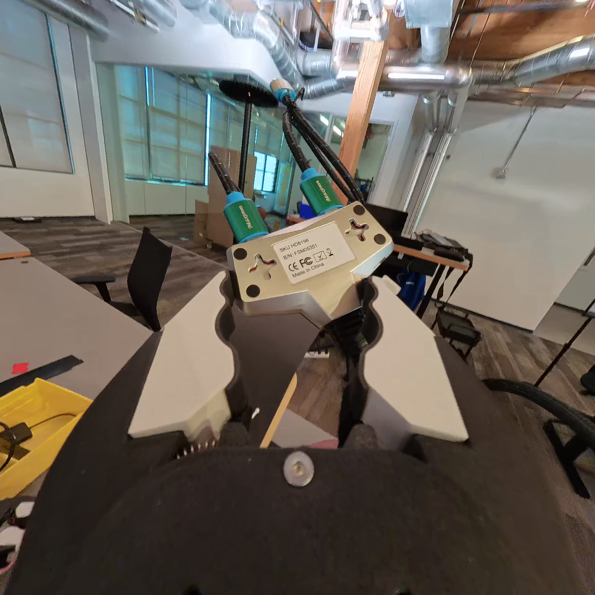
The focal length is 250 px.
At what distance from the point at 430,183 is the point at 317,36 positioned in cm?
235.1

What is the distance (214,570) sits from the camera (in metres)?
0.038

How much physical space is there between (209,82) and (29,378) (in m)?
5.774

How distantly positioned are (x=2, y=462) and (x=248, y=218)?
0.938 meters

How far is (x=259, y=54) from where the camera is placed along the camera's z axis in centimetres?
272.6

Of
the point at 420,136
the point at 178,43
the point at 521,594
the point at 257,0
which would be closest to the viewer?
the point at 521,594

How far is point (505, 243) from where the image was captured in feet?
12.026

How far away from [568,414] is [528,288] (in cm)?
483.7

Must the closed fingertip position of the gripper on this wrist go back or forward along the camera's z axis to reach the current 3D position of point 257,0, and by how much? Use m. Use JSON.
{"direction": "forward", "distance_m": 2.135}

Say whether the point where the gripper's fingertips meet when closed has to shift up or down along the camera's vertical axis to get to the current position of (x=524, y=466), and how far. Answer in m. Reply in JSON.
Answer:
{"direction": "down", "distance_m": 0.051}

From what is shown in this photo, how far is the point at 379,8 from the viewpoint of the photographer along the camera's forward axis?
5.570ft

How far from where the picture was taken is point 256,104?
1817 mm

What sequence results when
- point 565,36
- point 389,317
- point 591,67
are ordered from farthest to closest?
point 565,36, point 591,67, point 389,317

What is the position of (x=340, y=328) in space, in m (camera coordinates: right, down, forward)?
(0.023, 0.017, 0.134)

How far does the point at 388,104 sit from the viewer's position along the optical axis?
3308 mm

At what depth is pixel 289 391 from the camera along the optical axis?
2.091 feet

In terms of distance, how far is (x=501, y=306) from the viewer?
12.955 feet

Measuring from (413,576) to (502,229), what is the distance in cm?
477.8

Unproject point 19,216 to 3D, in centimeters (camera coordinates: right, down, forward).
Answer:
(-430.1, -125.2, 385.6)

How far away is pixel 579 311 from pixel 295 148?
271.58 inches

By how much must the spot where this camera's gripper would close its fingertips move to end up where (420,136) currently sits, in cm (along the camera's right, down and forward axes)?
(182.0, -238.1, 355.5)

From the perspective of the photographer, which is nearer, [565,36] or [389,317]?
[389,317]

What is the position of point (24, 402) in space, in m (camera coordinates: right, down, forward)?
(-0.770, 0.297, 0.705)

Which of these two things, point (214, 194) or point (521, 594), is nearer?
point (521, 594)

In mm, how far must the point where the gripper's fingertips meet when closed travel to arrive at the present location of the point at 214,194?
4472

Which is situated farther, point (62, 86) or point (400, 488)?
point (62, 86)

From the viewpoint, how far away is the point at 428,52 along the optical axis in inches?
85.14
